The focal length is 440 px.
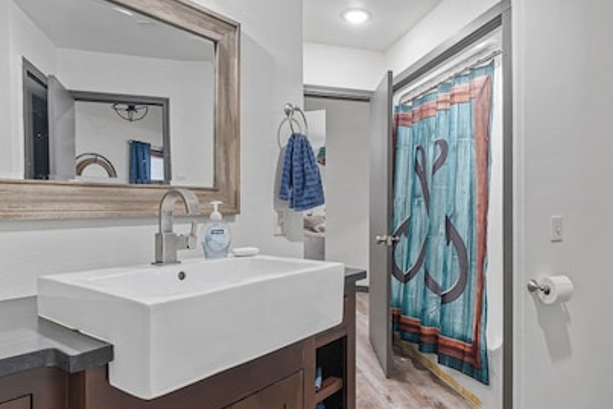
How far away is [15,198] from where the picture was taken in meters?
1.20

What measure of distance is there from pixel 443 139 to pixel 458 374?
1439mm

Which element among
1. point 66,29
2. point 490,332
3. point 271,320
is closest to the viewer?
point 271,320

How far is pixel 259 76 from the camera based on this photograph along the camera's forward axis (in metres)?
1.80

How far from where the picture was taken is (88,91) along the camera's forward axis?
4.56 ft

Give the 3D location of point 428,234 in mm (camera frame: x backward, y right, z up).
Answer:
(-2896, 826, -203)

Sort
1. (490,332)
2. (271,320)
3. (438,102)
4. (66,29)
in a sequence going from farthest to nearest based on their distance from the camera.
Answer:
1. (438,102)
2. (490,332)
3. (66,29)
4. (271,320)

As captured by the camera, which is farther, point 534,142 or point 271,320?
point 534,142

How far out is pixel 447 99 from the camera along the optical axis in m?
2.67

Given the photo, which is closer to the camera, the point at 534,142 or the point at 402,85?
the point at 534,142

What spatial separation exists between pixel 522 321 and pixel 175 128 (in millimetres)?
1640

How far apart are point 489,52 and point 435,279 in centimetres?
140

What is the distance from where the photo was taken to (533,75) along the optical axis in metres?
1.87

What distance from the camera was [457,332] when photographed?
2.53 metres

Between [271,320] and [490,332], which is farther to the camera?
[490,332]

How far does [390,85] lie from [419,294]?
140 centimetres

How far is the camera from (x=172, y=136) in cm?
156

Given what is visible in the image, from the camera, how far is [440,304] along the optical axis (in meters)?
2.72

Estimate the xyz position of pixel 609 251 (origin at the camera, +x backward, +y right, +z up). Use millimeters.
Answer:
(-2003, 1490, -232)

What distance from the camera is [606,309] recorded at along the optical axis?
2.00 metres

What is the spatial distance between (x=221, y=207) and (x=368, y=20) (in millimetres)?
1925

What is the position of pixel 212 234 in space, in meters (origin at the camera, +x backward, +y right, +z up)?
(-1.49, -0.29, -0.10)

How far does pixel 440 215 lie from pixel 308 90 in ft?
4.33
